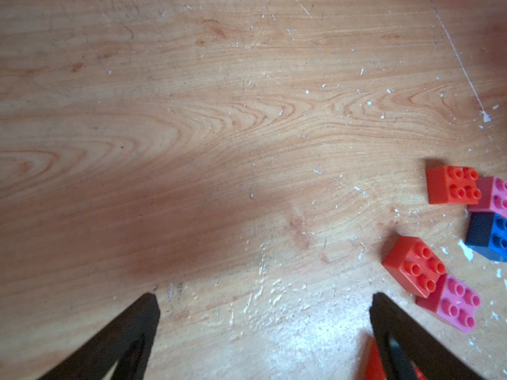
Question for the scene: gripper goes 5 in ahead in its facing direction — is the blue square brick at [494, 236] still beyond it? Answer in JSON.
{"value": false}
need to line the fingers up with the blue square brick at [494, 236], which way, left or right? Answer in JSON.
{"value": "right"}
